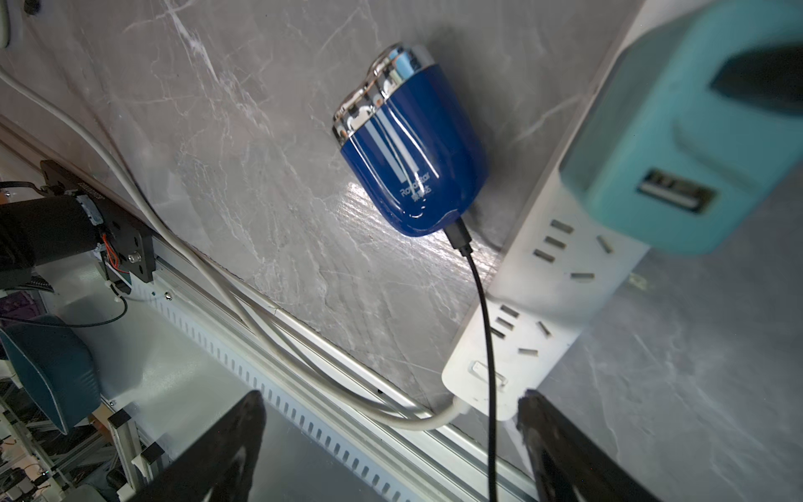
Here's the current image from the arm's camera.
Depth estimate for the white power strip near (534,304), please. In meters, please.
The camera is 0.121 meters from the white power strip near (534,304).

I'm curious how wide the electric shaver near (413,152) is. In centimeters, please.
5.2 centimeters wide.

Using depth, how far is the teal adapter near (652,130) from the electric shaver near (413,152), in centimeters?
Close to 7.5 centimeters.

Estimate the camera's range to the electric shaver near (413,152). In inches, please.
Estimated at 4.5 inches.

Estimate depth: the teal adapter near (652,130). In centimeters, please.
It's roughly 5.2 centimeters from the lens.

